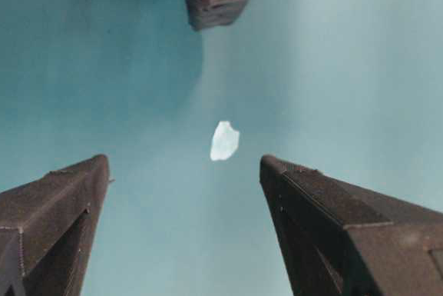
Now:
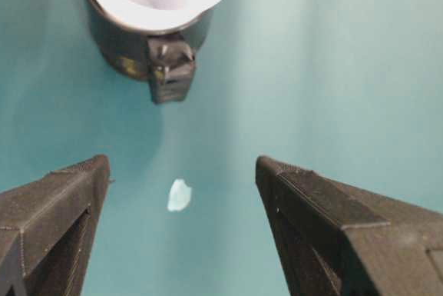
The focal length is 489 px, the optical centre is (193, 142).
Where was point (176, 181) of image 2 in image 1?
[220, 124]
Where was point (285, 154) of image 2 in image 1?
[360, 88]
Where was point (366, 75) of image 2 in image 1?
out of view
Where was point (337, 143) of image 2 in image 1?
[428, 72]
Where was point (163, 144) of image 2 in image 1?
[203, 75]
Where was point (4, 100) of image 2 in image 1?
out of view
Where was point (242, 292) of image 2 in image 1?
hidden
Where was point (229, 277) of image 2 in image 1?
hidden
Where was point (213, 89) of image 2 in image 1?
[269, 0]
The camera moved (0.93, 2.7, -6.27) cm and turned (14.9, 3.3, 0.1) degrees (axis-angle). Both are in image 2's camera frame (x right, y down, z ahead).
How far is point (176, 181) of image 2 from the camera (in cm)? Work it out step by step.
In image 1: (220, 124)
Lens distortion: small
Without the rotation = (220, 124) rotated by (-14.9, -3.3, -0.1) degrees = (192, 253)
Shift in y = 253 - 181 = 72 px
Pixels from centre = 253 - 142 = 111 px
Depth = (focal length * move down - pixels from centre * move ahead) / shift = (489 * 2.7 - 111 * (-6.27)) / 72 = (1320.3 - (-695.97)) / 72 = 2016.27 / 72 = 28.0 cm
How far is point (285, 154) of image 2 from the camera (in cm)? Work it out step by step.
In image 1: (360, 88)
Lens distortion: small
Without the rotation = (360, 88) rotated by (-14.9, -3.3, -0.1) degrees = (330, 216)
Shift in y = 216 - 154 = 62 px
Pixels from centre = 216 - 142 = 74 px
Depth = (focal length * move down - pixels from centre * move ahead) / shift = (489 * 2.7 - 74 * (-6.27)) / 62 = (1320.3 - (-463.98)) / 62 = 1784.28 / 62 = 28.8 cm
